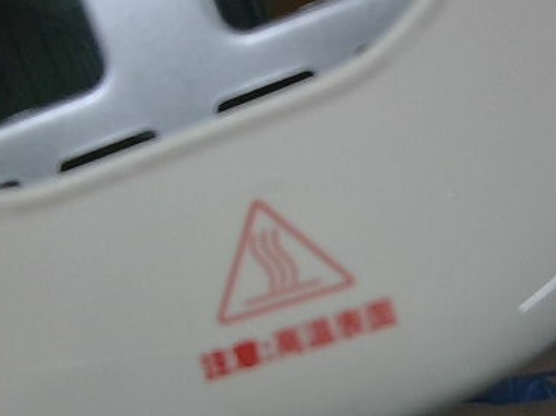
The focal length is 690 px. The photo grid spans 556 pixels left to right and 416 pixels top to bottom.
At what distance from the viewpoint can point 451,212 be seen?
3.36 inches

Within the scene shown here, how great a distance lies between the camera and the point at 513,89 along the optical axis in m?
0.084

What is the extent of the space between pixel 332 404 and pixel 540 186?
38 mm

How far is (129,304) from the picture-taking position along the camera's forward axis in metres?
0.090

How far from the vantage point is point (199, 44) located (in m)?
0.092

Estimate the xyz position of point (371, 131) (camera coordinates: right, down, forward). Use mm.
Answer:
(12, -10, 86)

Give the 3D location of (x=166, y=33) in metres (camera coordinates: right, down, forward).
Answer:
(-0.014, -0.023, 0.092)

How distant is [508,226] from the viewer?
0.085 meters

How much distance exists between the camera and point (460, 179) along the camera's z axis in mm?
85

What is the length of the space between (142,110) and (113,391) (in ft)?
0.120

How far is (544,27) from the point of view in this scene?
0.083 meters

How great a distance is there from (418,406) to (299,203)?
0.031m

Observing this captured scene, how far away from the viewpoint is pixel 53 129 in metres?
0.095

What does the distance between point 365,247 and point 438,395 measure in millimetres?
23

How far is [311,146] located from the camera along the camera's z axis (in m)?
0.087

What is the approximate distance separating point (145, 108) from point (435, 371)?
0.051 meters

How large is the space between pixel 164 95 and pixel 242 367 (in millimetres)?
37

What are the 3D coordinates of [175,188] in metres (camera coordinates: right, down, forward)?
(-0.013, -0.002, 0.089)
